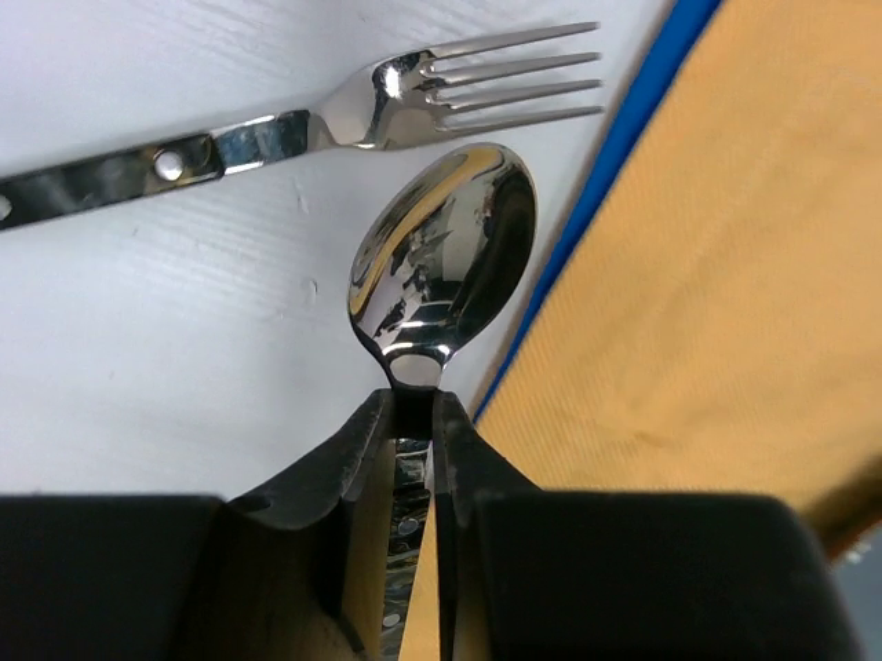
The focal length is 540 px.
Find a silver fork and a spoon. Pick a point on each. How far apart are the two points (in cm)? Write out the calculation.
Silver fork: at (390, 106), depth ≈ 14.4 cm
Spoon: at (438, 265), depth ≈ 11.2 cm
Offset in the image plane ≈ 4.9 cm
Depth offset = 14.4 - 11.2 = 3.2 cm
Total distance = √(offset in the image plane² + depth offset²) = √(4.9² + 3.2²) = 5.9 cm
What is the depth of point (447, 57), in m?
0.141
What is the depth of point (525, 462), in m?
0.212
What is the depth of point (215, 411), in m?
0.184
